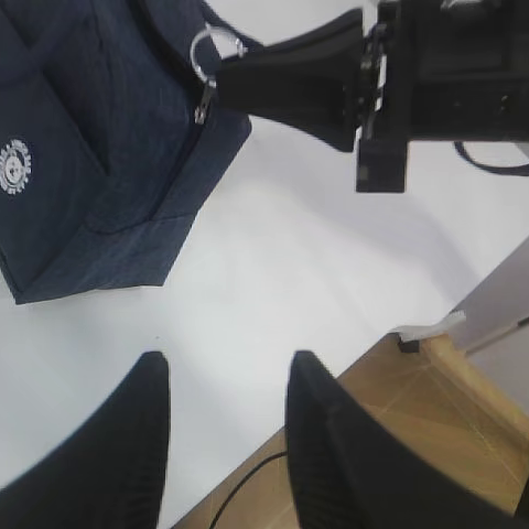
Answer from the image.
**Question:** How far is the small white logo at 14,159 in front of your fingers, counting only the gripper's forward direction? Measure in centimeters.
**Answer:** That'd be 21.8 cm.

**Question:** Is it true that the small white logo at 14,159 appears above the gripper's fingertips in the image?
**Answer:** Yes.

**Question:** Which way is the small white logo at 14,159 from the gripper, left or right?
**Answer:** For the small white logo at 14,159, it's left.

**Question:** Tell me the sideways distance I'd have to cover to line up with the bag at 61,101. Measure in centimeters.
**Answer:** Just about 8.6 cm left.

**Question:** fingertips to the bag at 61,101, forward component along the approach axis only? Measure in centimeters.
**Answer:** 19.0 cm more.

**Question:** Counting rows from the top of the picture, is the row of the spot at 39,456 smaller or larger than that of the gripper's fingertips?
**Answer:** The row number is larger for the spot at 39,456.

